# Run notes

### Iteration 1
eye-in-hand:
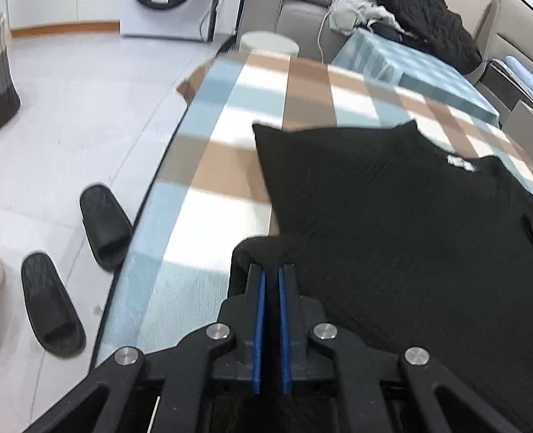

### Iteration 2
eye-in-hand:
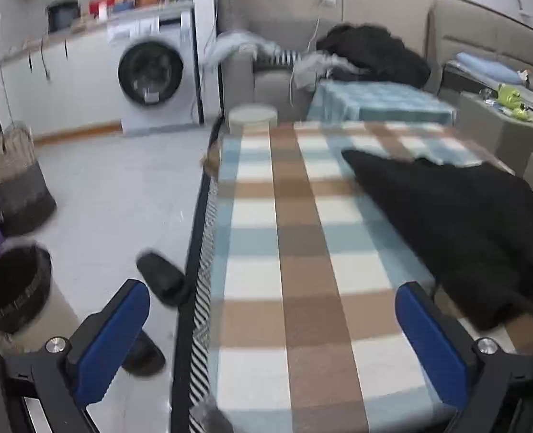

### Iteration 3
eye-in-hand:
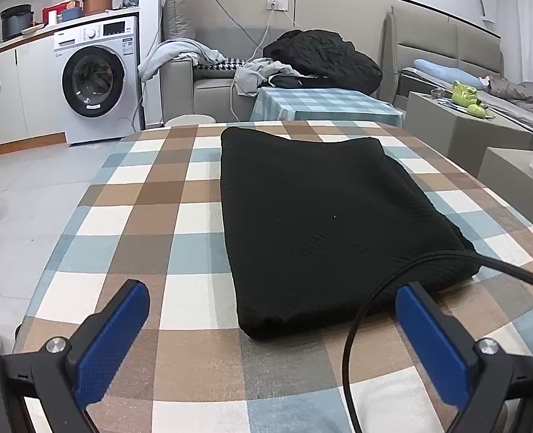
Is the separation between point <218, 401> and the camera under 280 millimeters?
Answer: Yes
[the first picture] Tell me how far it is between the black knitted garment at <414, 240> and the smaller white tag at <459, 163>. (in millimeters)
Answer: 224
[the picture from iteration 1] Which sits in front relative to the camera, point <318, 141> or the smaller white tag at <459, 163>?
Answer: point <318, 141>
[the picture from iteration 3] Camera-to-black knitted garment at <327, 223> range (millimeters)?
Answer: 350
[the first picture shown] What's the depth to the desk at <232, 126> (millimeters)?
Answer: 308
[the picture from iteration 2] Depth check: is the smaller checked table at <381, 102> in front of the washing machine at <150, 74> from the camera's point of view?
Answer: Yes
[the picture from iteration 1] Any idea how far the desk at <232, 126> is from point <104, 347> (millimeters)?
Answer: 247
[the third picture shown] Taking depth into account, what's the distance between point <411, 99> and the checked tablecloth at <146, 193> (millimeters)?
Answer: 1228
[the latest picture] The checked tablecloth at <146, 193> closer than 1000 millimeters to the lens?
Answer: Yes
